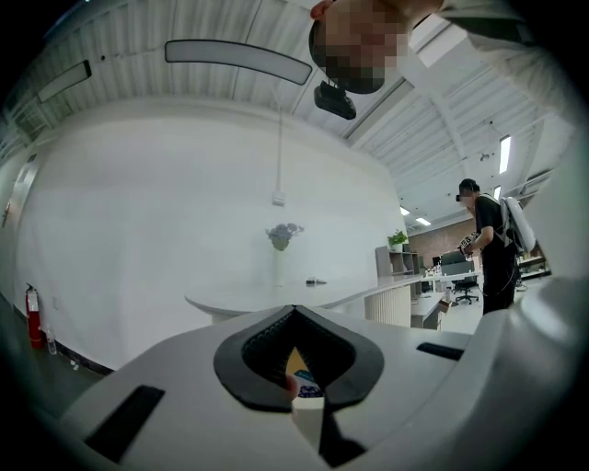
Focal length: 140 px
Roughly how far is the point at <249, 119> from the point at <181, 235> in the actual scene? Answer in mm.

1250 millimetres

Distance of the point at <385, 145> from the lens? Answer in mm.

1735 millimetres

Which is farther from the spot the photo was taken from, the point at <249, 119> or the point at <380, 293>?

The point at <249, 119>

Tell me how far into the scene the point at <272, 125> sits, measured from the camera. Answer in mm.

1192 millimetres

